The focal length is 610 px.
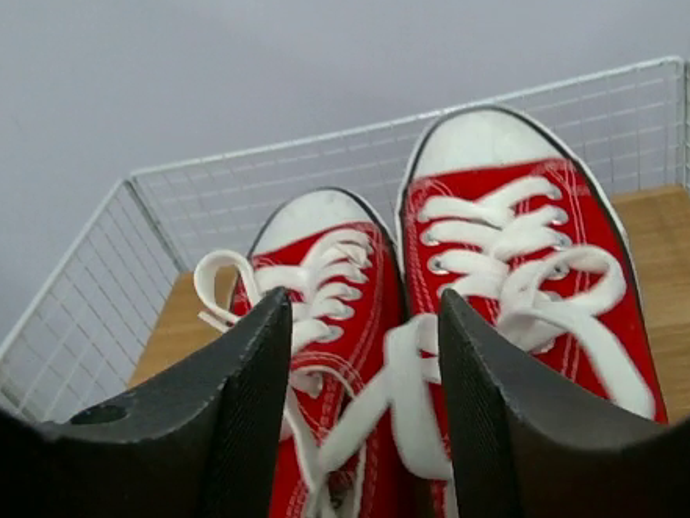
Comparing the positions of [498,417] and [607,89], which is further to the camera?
[607,89]

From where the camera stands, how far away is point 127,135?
1.650 feet

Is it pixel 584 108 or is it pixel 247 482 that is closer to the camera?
pixel 247 482

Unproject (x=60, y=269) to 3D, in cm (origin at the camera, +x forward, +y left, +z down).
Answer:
(28.2, 12.8, 0.5)

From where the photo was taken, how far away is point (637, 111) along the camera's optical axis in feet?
1.00

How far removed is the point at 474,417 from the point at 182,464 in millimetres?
47

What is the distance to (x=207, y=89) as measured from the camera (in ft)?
1.53

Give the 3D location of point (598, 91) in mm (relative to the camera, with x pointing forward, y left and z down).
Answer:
(307, -131, -87)

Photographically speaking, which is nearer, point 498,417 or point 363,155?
point 498,417

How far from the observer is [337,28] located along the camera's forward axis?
419 mm

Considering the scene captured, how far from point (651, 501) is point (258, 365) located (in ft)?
0.24

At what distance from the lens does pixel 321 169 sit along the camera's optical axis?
1.107ft

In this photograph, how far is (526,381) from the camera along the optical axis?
9.1cm

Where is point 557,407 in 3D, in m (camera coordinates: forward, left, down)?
(0.080, -0.028, 0.020)

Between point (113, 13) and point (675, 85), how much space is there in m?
0.37

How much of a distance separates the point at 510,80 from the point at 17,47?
1.221 ft

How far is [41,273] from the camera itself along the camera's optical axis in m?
0.63

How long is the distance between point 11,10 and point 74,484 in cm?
50.4

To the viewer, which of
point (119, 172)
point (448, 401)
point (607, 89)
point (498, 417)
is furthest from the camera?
point (119, 172)

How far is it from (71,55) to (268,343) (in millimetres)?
436

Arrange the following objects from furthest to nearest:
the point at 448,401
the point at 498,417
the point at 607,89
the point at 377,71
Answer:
the point at 377,71 > the point at 607,89 > the point at 448,401 > the point at 498,417

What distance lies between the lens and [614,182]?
330 millimetres

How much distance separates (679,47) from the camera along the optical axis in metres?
0.38
